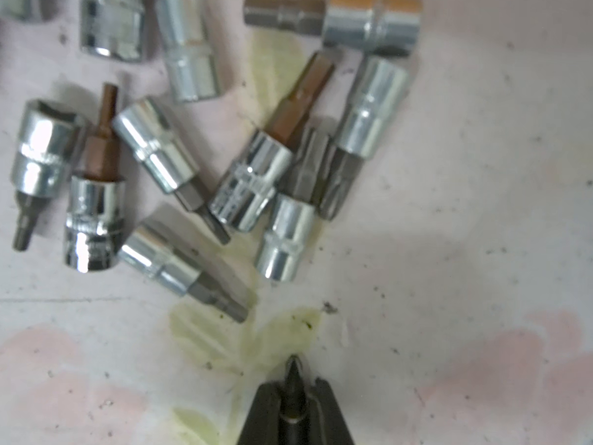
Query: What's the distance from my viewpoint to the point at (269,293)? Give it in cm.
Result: 8.9 cm.
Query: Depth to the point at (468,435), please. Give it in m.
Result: 0.105 m.
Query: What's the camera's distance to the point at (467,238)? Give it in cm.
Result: 8.5 cm.
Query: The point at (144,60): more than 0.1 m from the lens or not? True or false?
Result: False.
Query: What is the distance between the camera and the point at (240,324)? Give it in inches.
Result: 3.6 in.
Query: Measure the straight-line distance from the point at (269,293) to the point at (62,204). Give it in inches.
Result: 2.2 in.
